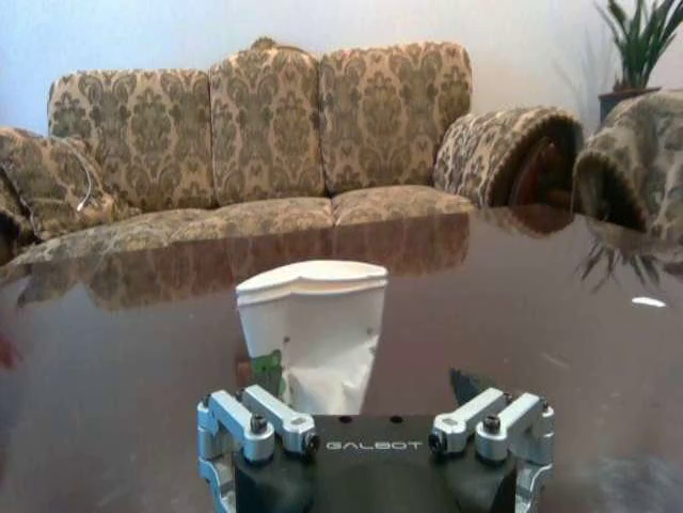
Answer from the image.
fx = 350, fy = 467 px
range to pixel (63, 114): 1.6 m
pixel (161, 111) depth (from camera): 1.6 m
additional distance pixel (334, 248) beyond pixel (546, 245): 0.1 m
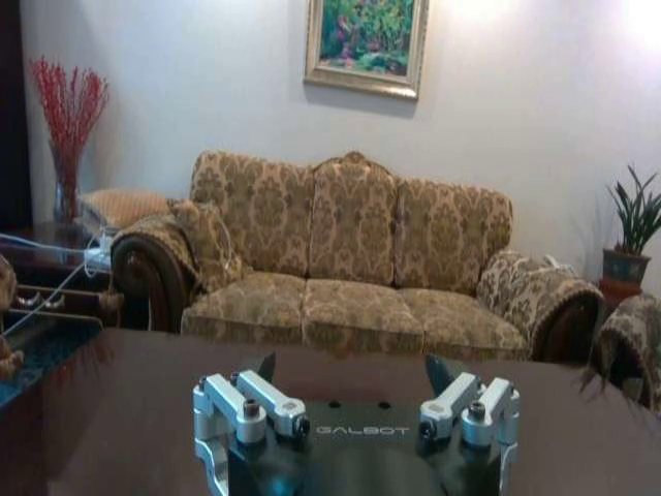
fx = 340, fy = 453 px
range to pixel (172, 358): 0.9 m
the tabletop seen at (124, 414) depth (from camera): 0.7 m
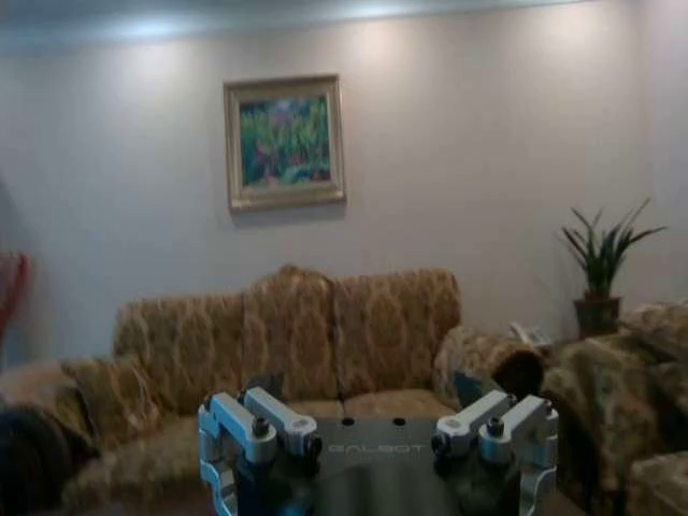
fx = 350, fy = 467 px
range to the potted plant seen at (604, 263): 2.1 m
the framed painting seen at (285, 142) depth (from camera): 2.4 m
